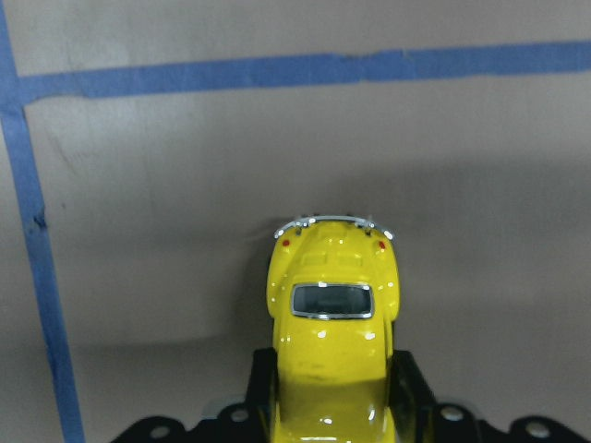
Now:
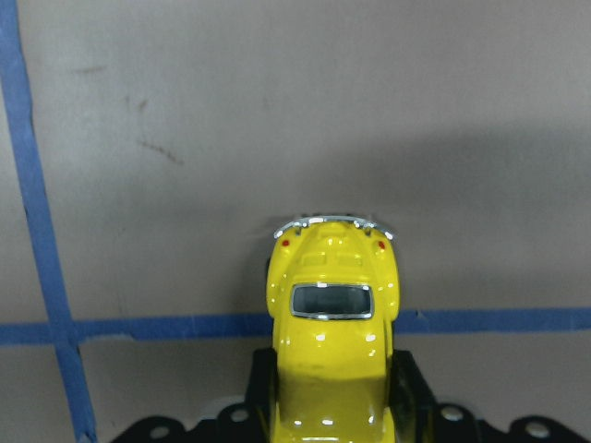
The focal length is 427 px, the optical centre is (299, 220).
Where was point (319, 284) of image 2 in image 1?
moved
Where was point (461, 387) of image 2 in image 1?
[444, 142]
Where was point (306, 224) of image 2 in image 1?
moved
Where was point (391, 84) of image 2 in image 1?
out of view
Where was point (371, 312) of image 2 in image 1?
moved
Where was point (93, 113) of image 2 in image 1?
out of view
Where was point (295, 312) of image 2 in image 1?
moved
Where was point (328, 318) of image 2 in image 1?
moved
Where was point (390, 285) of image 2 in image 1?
moved
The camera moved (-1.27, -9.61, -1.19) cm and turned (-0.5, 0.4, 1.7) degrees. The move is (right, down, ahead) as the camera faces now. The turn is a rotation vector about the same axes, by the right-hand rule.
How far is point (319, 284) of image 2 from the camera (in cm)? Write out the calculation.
In image 1: it moved, so can't triangulate
Depth by eye ~ 13.7 cm
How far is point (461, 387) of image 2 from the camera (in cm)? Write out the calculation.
In image 1: (444, 142)
Lens distortion: small
Without the rotation = (444, 142) rotated by (0.5, -0.4, -1.7) degrees = (438, 134)
Shift in y = 134 - 387 = -253 px
Pixels from centre = 134 - 220 = -86 px
Depth = (focal length * move down - pixels from centre * move ahead) / shift = (427 * (-9.61) - (-86) * (-1.19)) / (-253) = (-4103.47 - 102.34) / (-253) = -4205.81 / (-253) = 16.6 cm
